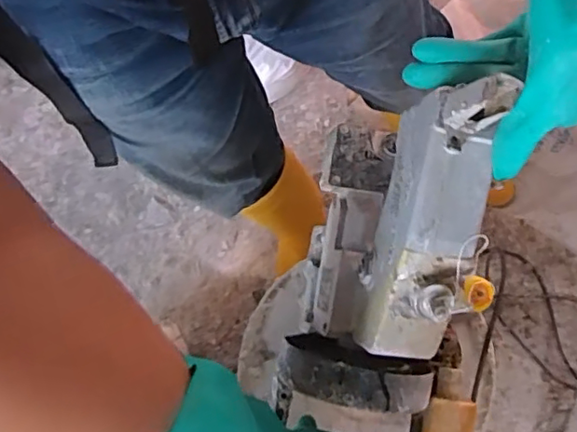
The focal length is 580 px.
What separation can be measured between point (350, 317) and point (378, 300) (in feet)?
0.173

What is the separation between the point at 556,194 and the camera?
45.79 inches

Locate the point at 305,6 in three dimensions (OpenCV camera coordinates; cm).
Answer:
(1.8, -19.8, 53.4)

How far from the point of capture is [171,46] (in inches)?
20.13

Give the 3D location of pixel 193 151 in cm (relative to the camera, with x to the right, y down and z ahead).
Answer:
(-9.7, -7.3, 65.2)

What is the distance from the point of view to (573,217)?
1.124m

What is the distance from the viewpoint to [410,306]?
1.301 ft

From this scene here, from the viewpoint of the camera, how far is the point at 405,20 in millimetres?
604

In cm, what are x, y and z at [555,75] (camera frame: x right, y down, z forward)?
(14.6, -7.7, 29.2)

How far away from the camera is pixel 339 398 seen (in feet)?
1.480

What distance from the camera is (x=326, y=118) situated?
4.377 ft

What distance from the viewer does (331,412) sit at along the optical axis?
626 millimetres

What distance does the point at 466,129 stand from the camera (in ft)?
1.140
